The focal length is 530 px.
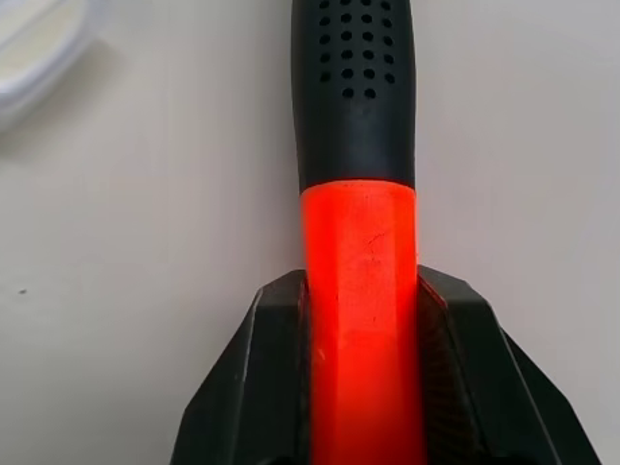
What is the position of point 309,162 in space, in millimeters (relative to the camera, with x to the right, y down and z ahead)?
(0, -12, 94)

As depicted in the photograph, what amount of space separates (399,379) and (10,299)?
0.234 ft

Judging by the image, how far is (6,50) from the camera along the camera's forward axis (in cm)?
10.1

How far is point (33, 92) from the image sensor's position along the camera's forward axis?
0.348 ft

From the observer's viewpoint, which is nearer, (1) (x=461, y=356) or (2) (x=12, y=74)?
(1) (x=461, y=356)

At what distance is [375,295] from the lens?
0.084 m

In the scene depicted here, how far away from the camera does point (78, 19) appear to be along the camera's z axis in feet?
0.354

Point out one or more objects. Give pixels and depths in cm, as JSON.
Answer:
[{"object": "black-gripped hammer", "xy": [355, 95], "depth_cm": 9.3}]

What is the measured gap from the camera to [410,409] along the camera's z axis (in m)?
0.080

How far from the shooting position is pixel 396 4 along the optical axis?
0.334 feet

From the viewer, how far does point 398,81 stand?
9.6 centimetres

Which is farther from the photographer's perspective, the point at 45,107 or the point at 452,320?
the point at 45,107

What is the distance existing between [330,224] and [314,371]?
0.024m

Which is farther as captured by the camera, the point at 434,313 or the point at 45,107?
the point at 45,107

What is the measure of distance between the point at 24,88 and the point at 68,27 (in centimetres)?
1.5

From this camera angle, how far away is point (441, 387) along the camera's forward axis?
0.227 ft

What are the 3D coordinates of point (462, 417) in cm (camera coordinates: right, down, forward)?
(1.8, 2.2, 6.1)

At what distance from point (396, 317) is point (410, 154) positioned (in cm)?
3.0
